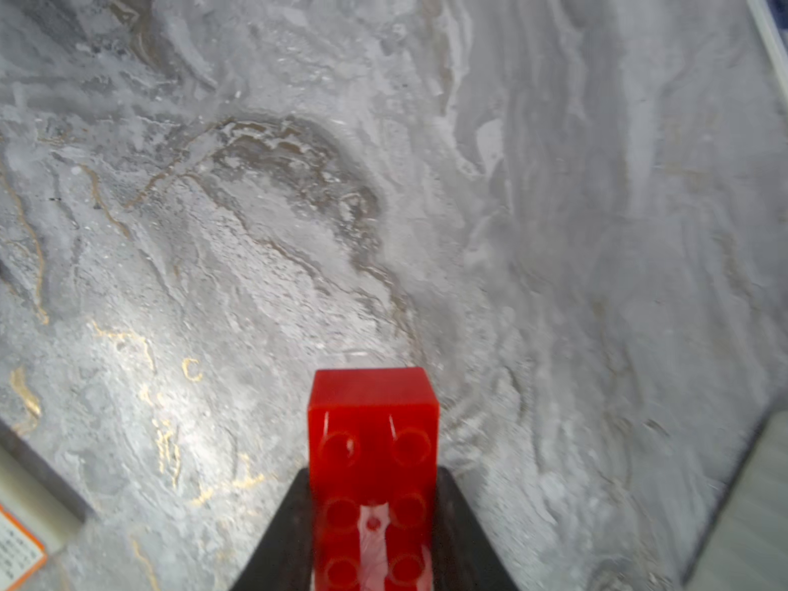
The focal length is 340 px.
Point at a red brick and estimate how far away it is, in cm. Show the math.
Position in the image: (374, 418)
Opposite edges: (310, 485), (436, 485)
Apparent size = 436 - 310 = 126 px
Real size ≈ 3.0 cm
Distance from the camera = focal length * real size / apparent size = 340 * 3.0 / 126 = 8.1 cm
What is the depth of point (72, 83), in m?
0.184
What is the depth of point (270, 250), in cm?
20.6
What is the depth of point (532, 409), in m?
0.241
